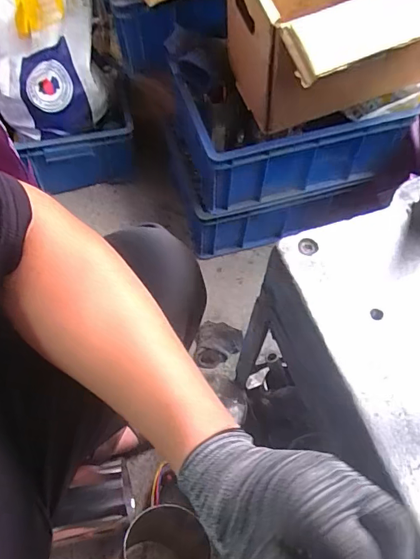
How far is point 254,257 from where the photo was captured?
1023 millimetres

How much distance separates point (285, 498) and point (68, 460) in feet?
0.898

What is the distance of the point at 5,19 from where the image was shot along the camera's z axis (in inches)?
32.07

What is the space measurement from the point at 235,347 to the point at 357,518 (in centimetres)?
65.9

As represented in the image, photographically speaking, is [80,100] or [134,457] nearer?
[134,457]

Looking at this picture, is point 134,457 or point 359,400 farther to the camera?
point 134,457

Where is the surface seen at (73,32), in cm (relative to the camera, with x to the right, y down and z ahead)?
(-25.8, -44.2, 91.7)

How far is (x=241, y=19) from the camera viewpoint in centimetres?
76.7

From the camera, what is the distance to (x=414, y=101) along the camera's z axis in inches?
33.50

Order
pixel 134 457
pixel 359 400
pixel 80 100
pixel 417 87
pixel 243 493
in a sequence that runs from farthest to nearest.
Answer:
1. pixel 80 100
2. pixel 417 87
3. pixel 134 457
4. pixel 359 400
5. pixel 243 493

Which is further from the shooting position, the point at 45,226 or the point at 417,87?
the point at 417,87

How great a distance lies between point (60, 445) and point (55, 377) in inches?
2.65

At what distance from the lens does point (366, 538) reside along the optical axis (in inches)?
8.20

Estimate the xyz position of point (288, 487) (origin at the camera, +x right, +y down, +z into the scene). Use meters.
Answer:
(0.043, 0.118, 0.230)

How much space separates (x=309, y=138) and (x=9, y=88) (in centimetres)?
59.1

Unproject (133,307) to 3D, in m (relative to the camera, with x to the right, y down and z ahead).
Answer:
(-0.060, 0.026, 0.340)

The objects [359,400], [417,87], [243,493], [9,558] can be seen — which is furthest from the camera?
[417,87]

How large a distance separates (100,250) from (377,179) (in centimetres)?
75.0

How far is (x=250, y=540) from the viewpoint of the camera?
0.766 ft

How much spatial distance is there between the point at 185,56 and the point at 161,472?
0.744m

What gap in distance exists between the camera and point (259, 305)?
1.945ft

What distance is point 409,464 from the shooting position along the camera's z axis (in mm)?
371

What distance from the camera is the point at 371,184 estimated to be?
966 mm
